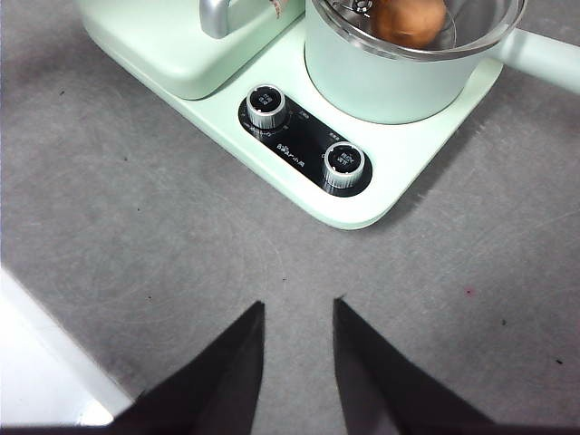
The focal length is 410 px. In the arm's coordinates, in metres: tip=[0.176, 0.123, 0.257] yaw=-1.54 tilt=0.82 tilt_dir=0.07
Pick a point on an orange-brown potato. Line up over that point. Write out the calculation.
Orange-brown potato: at (408, 23)
Going straight down, the gripper lands at: (304, 376)
Gap right in the image ~ 0.078 m
Gap up in the image ~ 0.241 m
Image right, in the arm's axes = (cos(yaw), sin(yaw)) = (cos(-1.54), sin(-1.54)) = (0.031, -1.000)
Image up, in the arm's axes = (-sin(yaw), cos(yaw)) = (1.000, 0.031)
Move = gap right * image right + gap up * image up = 0.078 * (0.031, -1.000) + 0.241 * (1.000, 0.031) = (0.243, -0.071) m
New position = tip + move = (0.176, 0.123) + (0.243, -0.071) = (0.419, 0.052) m
Length of the move = sqrt(0.243**2 + (-0.071)**2) = 0.253 m
Lined up before the move (within 0.02 m)? 0.253 >= 0.02, so no
